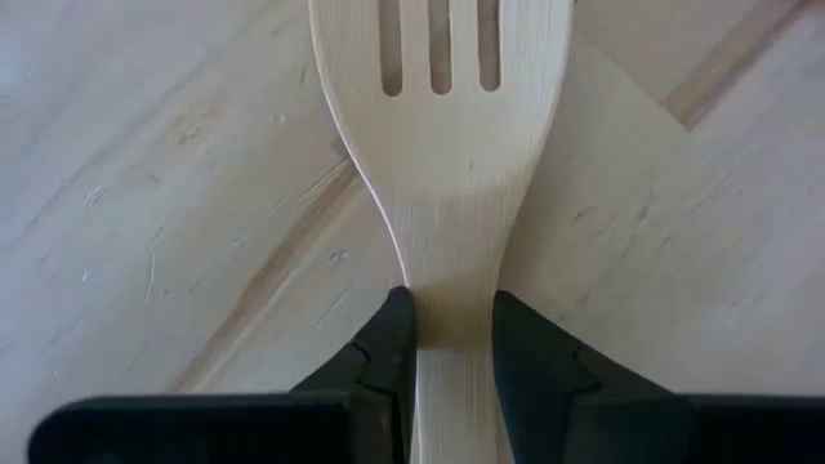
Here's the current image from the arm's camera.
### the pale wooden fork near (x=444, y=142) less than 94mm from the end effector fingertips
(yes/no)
yes

